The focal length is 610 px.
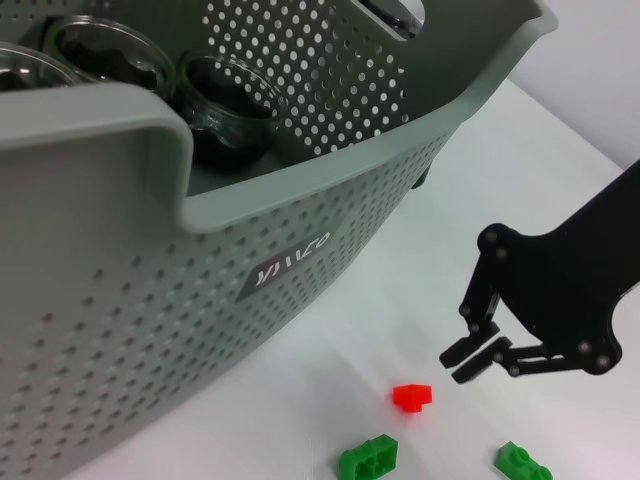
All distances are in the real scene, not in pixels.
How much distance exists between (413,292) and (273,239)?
24.6 cm

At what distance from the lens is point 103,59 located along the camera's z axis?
0.392 metres

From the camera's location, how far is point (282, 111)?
41.4 cm

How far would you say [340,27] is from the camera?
0.389 metres

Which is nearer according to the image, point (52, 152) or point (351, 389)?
point (52, 152)

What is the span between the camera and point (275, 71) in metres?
0.424

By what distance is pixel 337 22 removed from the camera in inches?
15.32

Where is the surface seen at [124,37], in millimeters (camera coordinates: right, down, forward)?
(-120, -131, 390)

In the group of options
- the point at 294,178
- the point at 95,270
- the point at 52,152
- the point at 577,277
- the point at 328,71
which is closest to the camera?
the point at 52,152

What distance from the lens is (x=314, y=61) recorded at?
1.329 feet

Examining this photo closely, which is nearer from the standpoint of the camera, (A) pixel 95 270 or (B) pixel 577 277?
(A) pixel 95 270

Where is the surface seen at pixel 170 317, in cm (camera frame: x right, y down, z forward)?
(-4.3, 2.2, 18.4)

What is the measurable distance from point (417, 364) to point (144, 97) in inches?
12.18

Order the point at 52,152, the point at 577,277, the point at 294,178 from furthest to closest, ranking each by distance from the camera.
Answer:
the point at 577,277
the point at 294,178
the point at 52,152

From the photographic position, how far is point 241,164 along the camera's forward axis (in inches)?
16.15

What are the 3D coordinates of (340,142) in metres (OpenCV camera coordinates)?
(0.018, -0.068, 0.409)

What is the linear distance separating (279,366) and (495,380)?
158 millimetres

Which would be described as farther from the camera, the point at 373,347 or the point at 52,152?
the point at 373,347

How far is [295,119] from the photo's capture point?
426mm

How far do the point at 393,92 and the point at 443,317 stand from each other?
15.6 centimetres

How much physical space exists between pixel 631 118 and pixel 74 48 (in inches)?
28.68

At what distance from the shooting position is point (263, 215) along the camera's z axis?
6.89 inches

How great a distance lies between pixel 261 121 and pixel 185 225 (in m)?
0.273
